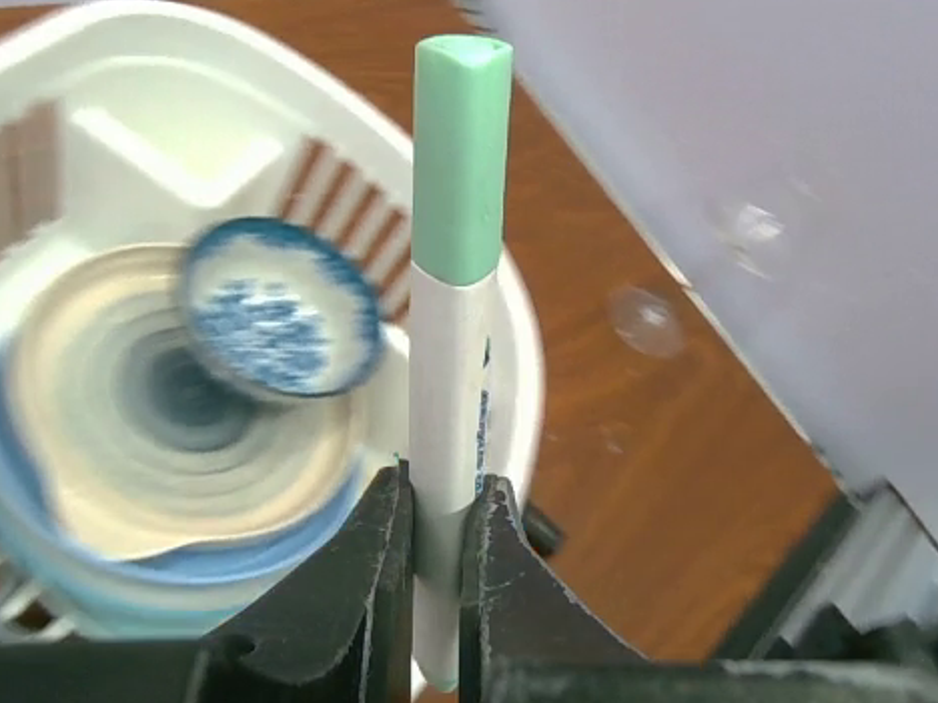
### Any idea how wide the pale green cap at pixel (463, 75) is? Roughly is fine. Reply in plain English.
Just about 12 millimetres.

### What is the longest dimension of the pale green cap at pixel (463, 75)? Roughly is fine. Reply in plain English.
Around 32 millimetres, longest side.

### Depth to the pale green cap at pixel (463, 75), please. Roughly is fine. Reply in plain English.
Around 92 millimetres.

